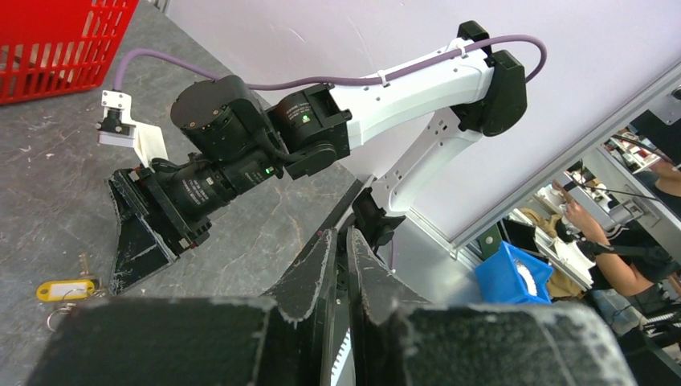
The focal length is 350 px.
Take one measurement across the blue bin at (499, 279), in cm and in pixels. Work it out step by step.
Real size ≈ 21.3 cm
Edges: (474, 271), (551, 274)
Size in the image = √((551 − 474)² + (274 − 271)²) = 77 px
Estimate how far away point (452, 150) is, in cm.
49.9
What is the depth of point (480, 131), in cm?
45.9
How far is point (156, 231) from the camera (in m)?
0.327
